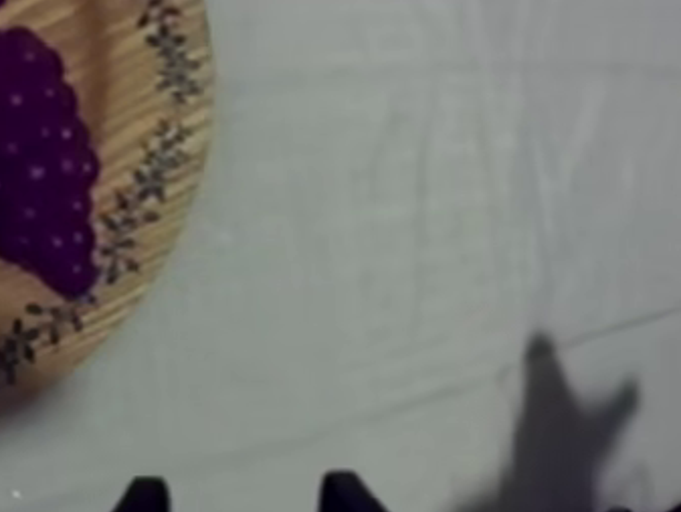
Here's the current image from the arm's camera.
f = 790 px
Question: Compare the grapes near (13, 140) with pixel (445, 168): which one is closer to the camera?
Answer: the grapes near (13, 140)

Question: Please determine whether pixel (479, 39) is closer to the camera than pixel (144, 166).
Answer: nope

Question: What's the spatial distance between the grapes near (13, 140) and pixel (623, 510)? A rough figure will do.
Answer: 18in

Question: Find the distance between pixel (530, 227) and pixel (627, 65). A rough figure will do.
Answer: 6in

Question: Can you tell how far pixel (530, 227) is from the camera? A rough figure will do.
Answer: 19in

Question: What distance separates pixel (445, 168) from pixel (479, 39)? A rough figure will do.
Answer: 3in

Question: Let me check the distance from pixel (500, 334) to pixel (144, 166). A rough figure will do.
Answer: 9in

